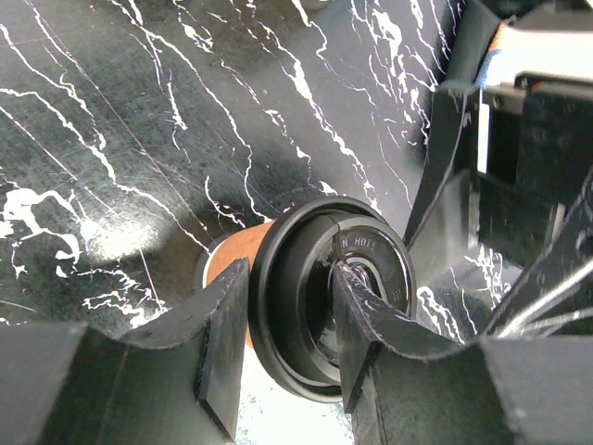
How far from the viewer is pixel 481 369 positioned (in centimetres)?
3.9

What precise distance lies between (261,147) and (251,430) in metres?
0.19

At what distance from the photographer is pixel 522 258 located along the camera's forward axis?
0.19 metres

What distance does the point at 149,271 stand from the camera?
0.658 ft

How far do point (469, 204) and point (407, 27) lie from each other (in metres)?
0.23

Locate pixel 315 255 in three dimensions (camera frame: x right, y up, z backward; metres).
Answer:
(0.007, -0.011, -0.138)

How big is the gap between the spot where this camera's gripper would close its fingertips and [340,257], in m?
0.02

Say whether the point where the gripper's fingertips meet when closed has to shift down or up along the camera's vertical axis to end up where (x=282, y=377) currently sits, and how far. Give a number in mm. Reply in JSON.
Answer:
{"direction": "down", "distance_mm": 38}

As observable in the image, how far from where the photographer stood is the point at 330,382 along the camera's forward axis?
0.14m

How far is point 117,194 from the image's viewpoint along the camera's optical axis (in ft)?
0.63

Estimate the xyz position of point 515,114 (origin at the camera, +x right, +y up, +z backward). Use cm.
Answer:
(9.8, 5.0, -16.1)

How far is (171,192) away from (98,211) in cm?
4.0

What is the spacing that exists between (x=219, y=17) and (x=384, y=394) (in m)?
0.24

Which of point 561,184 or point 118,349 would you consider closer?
point 118,349

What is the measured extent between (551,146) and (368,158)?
16.6 cm

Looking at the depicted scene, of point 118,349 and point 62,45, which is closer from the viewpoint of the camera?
point 118,349

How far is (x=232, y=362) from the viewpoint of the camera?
0.315ft

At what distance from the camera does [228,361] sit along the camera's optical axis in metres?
0.09

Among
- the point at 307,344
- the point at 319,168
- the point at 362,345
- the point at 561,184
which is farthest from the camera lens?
the point at 319,168

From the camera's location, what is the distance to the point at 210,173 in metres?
0.22

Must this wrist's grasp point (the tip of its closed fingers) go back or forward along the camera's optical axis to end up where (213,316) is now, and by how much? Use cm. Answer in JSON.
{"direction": "back", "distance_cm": 6.3}

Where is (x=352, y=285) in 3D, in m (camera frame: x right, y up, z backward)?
(0.017, -0.019, -0.116)

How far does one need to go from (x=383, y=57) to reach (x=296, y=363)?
286 millimetres

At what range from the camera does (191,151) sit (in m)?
0.22

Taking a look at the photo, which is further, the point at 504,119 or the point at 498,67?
the point at 498,67

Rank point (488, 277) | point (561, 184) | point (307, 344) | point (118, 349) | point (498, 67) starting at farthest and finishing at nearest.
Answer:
point (488, 277)
point (498, 67)
point (561, 184)
point (307, 344)
point (118, 349)

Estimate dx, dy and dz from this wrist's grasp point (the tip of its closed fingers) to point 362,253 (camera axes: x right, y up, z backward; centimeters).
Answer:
(3.0, 0.7, -0.9)
